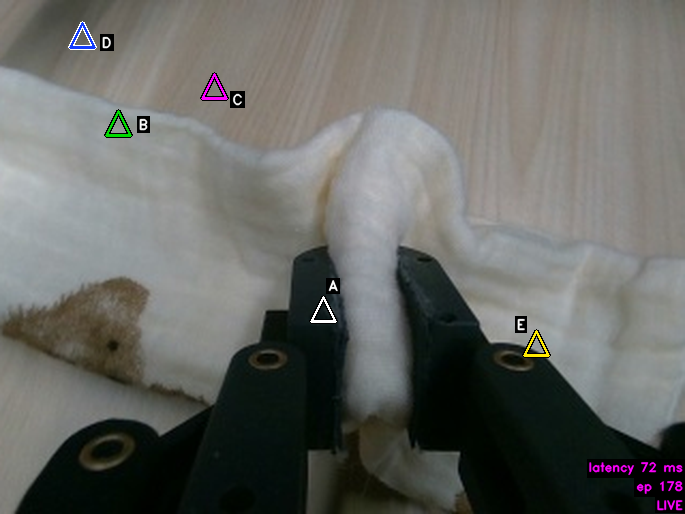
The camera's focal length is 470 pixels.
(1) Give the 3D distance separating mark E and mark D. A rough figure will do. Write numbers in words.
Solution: One hundred seventy-two millimetres
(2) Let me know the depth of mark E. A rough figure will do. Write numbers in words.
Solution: Ninety-nine millimetres
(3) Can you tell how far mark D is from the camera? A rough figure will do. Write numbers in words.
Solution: One hundred fifty-seven millimetres
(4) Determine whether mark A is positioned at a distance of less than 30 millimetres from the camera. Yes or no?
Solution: No
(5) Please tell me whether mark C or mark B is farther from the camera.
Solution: Mark C
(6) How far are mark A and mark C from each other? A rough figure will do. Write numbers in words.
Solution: One hundred eight millimetres
